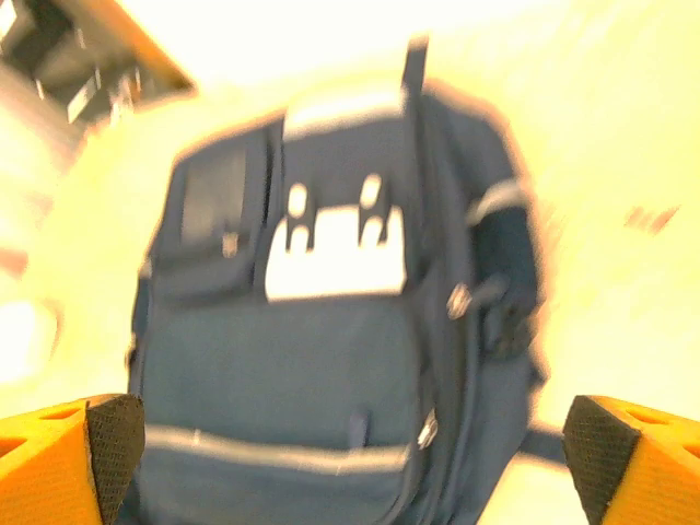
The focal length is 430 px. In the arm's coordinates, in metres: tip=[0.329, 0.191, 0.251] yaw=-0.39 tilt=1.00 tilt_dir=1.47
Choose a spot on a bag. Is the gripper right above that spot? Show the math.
Bag: pixel (306, 361)
Where the gripper would land: (489, 456)
Error right in the picture ≈ -0.110 m
Error up in the picture ≈ 0.061 m
Picture right, in the arm's axes = (cos(yaw), sin(yaw)) = (cos(-0.39), sin(-0.39)) = (0.925, -0.380)
Picture up, in the arm's axes = (-sin(yaw), cos(yaw)) = (0.380, 0.925)
Move = error right × picture right + error up × picture up = -0.110 × (0.925, -0.380) + 0.061 × (0.380, 0.925) = (-0.079, 0.098) m
Goal = tip + move = (0.329, 0.191) + (-0.079, 0.098) = (0.250, 0.289) m
Distance to move = √((-0.079)² + 0.098²) = 0.126 m
Lined up (within 0.02 m)? 0.126 ≥ 0.02, so no
